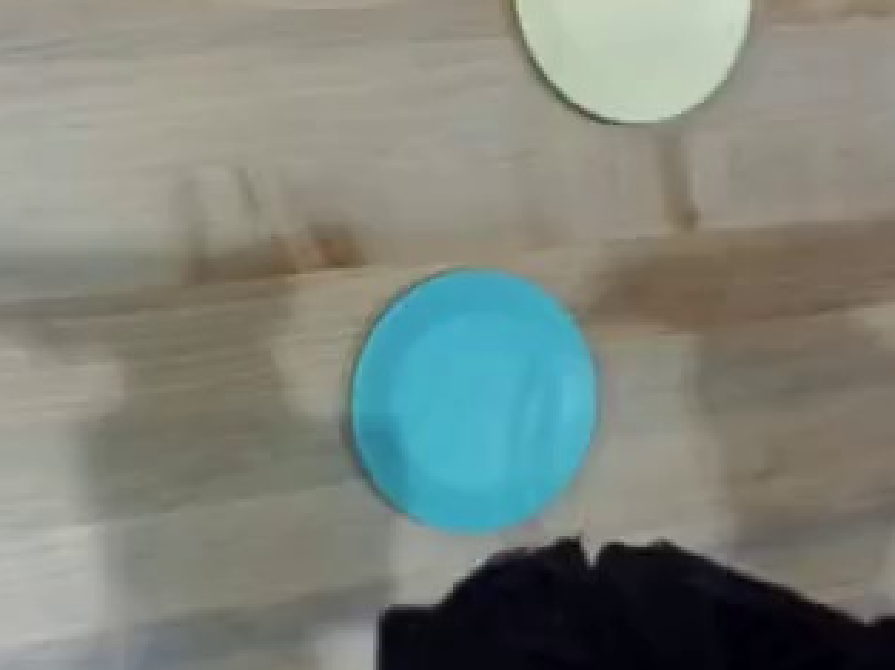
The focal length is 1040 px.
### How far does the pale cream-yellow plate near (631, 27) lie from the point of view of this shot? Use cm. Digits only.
46.3

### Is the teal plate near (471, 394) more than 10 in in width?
nope

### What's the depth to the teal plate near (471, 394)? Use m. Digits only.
0.461

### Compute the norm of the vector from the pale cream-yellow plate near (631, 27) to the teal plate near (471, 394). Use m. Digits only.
0.179

